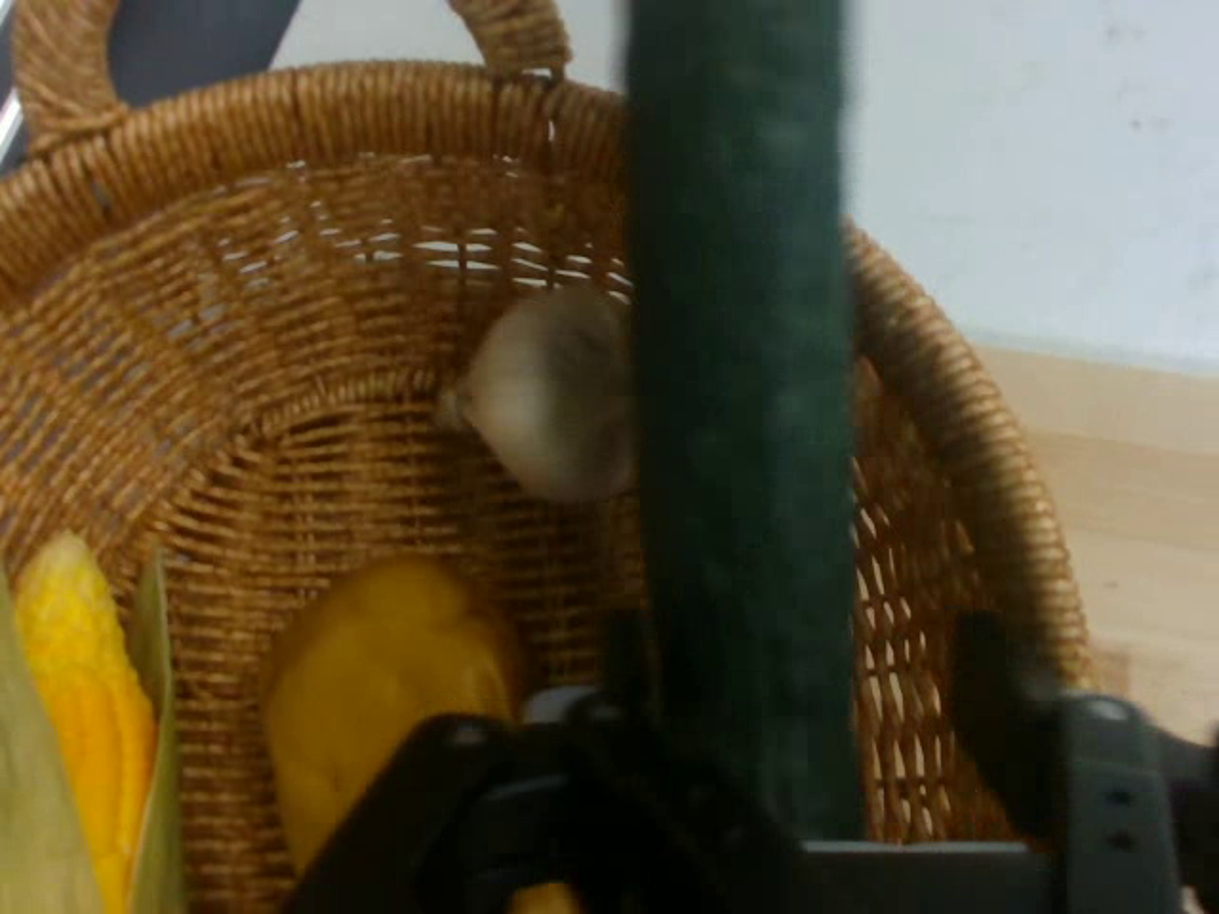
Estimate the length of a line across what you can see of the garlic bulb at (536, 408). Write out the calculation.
True size ~ 4.2 cm
Opposite edges: (530, 298), (541, 498)
Apparent size = sqrt((541 - 530)**2 + (498 - 298)**2) = 200 px
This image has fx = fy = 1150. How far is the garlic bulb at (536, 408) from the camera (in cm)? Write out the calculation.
Depth = focal length * true size / apparent size = 1150 * 4.2 / 200 = 24.1 cm
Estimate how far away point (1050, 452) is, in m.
0.274
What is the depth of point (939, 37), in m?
0.308
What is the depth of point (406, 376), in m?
0.279
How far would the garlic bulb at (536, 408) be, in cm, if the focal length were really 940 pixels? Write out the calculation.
Depth = focal length * true size / apparent size = 940 * 4.2 / 200 = 19.7 cm
